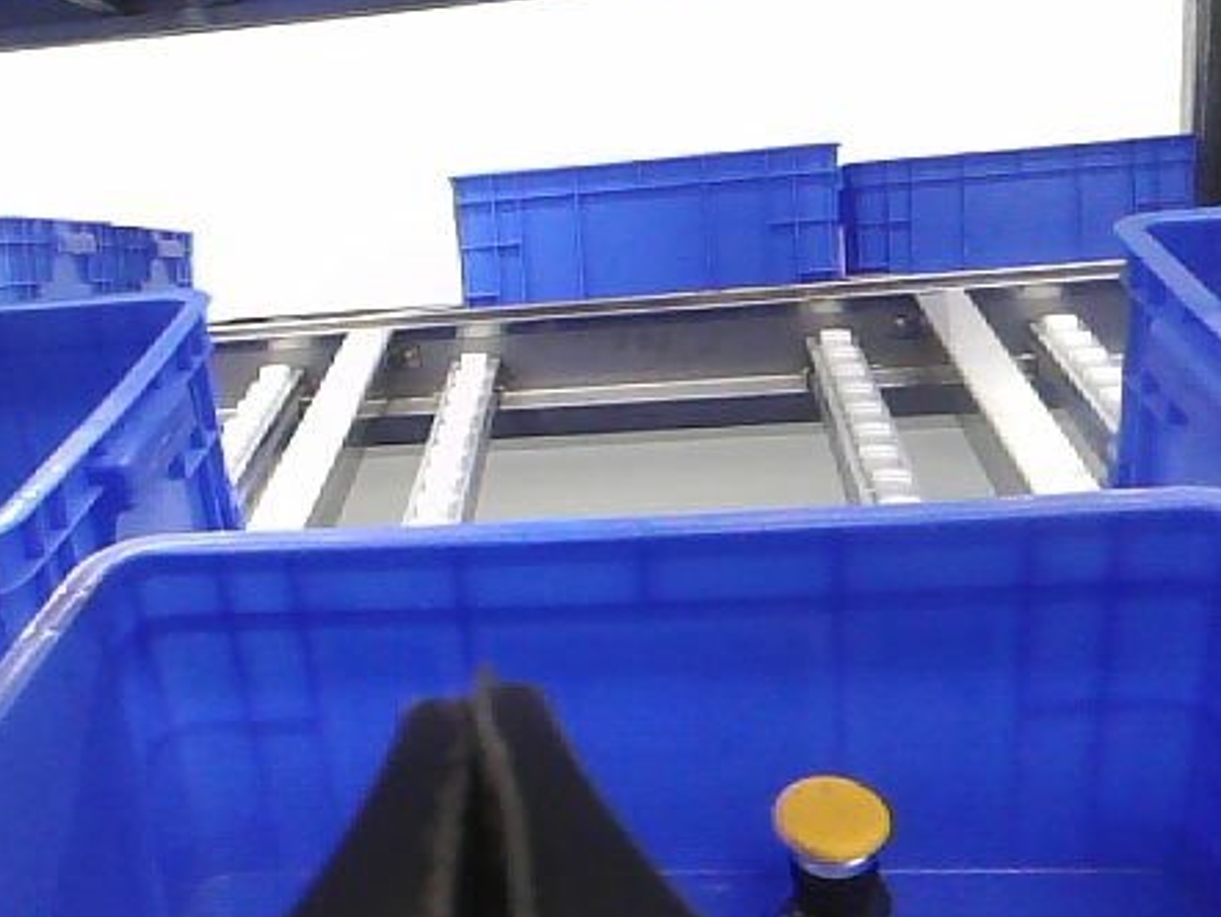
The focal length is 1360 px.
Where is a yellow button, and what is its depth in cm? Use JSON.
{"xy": [832, 821], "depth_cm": 46.8}
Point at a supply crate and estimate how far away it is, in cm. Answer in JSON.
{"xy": [29, 435], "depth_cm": 88.9}
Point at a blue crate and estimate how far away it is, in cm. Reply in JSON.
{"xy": [1037, 205], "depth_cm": 185.5}
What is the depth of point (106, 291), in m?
1.843
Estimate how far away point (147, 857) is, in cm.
54.5
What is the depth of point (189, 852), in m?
0.572
